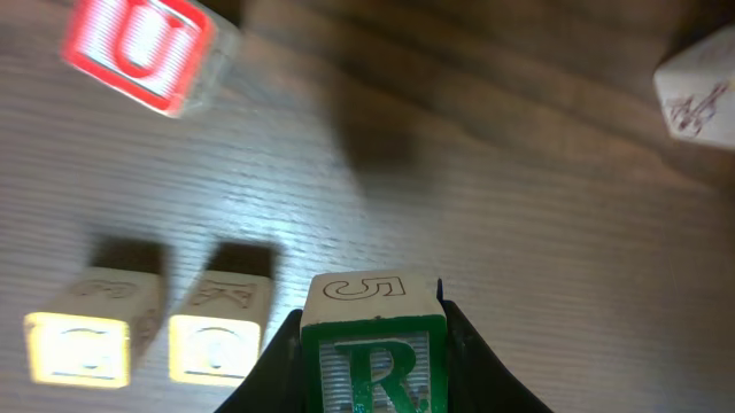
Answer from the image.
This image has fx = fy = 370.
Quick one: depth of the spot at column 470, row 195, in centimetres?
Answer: 15.1 cm.
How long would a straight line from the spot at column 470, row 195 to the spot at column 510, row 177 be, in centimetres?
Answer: 1.8 cm.
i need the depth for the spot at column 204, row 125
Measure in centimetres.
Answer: 13.4 cm.
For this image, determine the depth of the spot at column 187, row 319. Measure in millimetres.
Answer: 127 mm.
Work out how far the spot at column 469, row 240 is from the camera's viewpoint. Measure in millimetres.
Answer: 158 mm.
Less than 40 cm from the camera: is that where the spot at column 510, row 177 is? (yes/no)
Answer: Yes.
